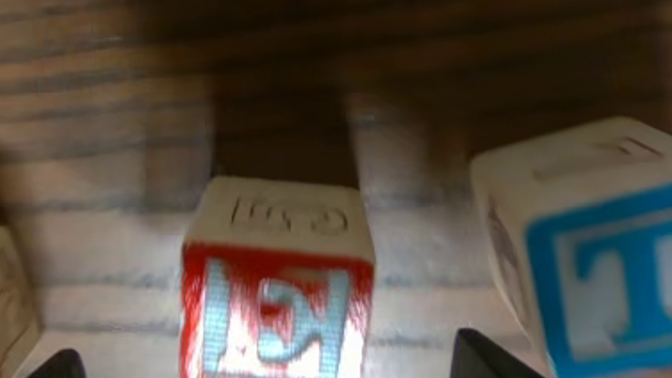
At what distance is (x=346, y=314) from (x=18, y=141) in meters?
0.074

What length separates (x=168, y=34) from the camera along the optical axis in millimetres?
104

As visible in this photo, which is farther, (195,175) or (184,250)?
(195,175)

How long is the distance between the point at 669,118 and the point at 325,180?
0.064 meters

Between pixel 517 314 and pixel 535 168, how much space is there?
2.6cm

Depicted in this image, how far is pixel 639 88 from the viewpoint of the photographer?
0.113 metres

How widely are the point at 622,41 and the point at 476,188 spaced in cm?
3.6

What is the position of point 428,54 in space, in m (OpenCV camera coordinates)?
(0.016, -0.024, 0.108)

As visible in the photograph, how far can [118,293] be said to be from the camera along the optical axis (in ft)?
0.399

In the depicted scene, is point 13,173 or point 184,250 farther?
point 13,173

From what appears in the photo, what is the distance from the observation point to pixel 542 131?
0.375ft

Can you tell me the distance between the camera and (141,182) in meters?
0.113

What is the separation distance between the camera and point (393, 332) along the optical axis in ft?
0.420

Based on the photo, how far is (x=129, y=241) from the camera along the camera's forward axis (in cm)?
11.8

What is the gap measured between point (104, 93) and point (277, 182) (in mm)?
38

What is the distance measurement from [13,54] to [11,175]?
0.082 feet

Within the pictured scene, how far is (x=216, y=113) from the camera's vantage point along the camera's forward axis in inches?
4.32

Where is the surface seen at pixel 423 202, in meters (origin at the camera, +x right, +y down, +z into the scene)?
(0.017, 0.003, 0.118)

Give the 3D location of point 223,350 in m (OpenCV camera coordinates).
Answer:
(-0.018, 0.026, 0.091)

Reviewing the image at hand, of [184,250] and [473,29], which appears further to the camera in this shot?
[473,29]

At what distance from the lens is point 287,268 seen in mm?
87
